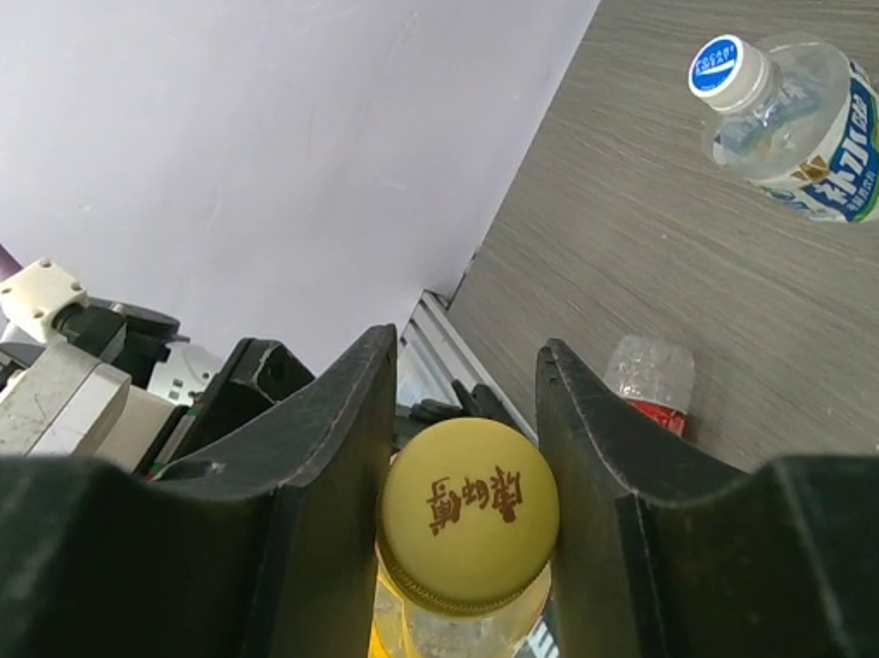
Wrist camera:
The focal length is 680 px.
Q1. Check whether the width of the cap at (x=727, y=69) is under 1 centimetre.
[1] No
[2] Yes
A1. [1] No

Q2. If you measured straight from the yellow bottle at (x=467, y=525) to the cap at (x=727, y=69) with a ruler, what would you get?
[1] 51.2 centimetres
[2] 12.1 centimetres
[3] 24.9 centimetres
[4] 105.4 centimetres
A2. [3] 24.9 centimetres

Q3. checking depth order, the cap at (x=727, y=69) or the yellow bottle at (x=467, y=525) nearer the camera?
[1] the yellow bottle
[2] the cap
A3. [1] the yellow bottle

